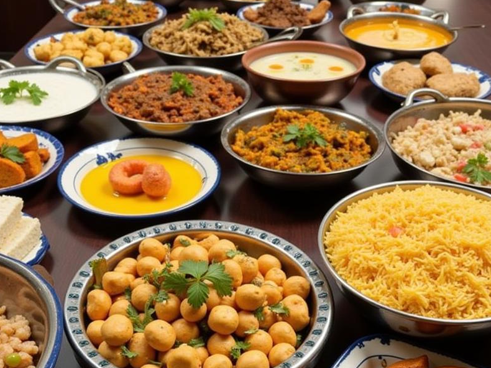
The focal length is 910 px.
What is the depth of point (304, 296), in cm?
109.4
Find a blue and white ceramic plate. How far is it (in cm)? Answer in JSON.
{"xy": [135, 150], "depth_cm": 143.3}
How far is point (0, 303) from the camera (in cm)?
108.4
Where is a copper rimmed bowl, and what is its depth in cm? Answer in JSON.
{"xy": [304, 87], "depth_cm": 150.9}
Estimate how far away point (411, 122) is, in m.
1.45
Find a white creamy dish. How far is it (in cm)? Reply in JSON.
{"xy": [23, 106], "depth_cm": 153.4}
